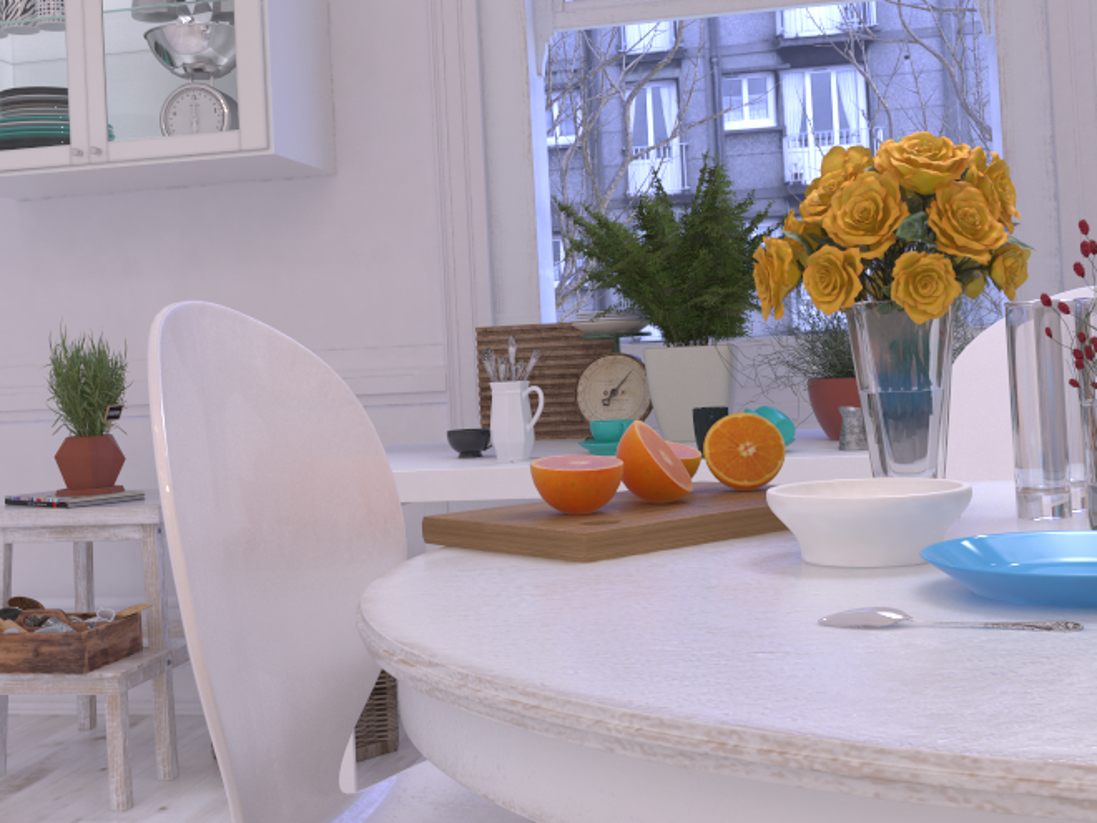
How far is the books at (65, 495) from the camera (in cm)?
306.9
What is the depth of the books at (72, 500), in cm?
306.9
